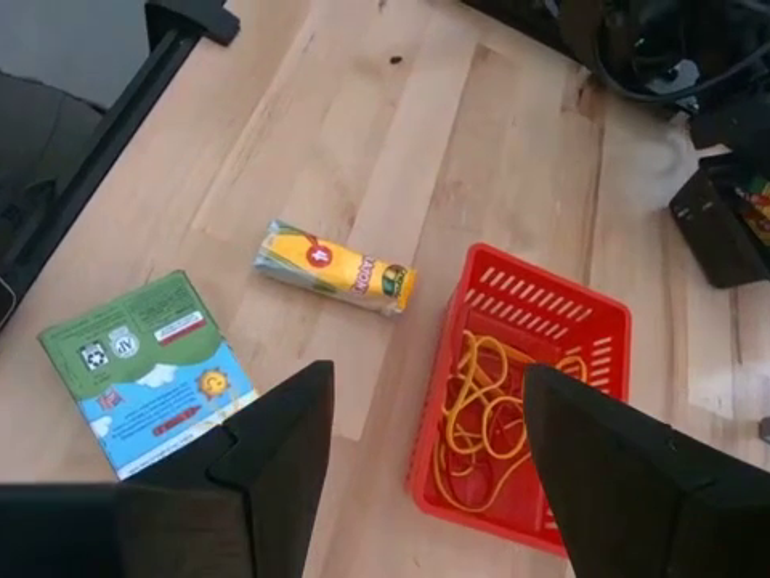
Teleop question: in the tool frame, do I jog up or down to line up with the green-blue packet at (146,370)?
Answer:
down
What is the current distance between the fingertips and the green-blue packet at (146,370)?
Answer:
7.6 inches
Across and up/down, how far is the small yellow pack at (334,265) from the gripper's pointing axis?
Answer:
left: 1.7 inches; down: 1.5 inches
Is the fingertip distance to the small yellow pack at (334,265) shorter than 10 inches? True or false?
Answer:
true
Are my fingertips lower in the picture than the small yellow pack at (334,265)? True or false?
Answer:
true
